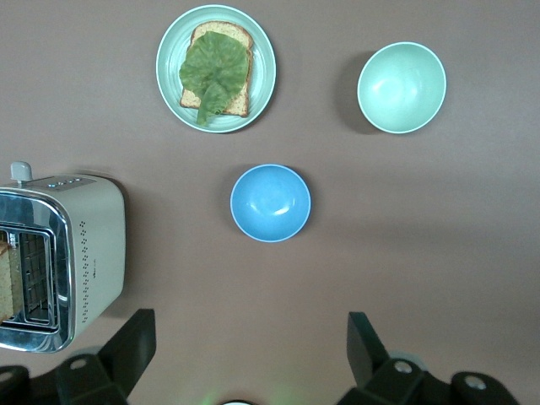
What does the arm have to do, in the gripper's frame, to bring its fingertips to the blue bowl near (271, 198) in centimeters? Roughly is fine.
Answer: The fingertips need to go 1 cm to the right, 4 cm up and 44 cm forward.
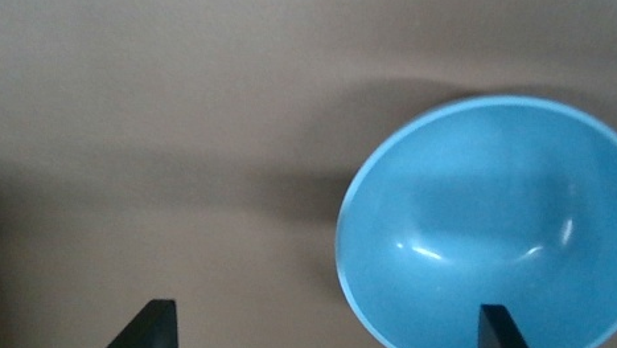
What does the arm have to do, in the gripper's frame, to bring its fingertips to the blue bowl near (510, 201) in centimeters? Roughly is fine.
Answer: The fingertips need to go 9 cm to the right, 2 cm up and 10 cm forward.
